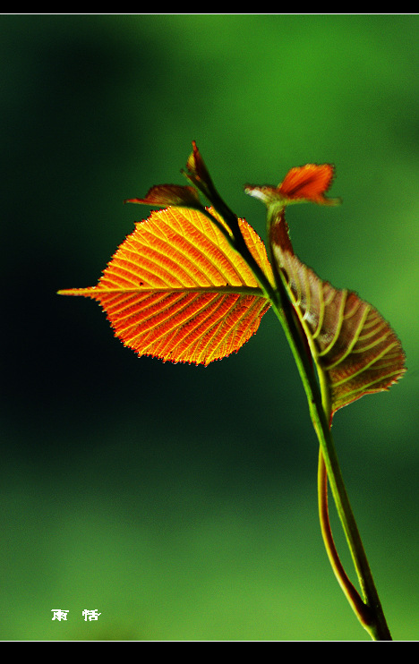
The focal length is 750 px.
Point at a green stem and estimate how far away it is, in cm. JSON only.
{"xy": [327, 442], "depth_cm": 17.6}
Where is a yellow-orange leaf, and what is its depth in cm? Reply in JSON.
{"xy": [181, 288], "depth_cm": 20.9}
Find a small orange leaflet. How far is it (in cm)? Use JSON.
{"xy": [308, 183], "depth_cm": 17.6}
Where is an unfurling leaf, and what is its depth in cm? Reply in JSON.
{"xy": [329, 307], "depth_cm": 17.9}
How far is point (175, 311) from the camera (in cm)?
21.2
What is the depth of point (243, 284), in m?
0.209
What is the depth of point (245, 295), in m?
0.206
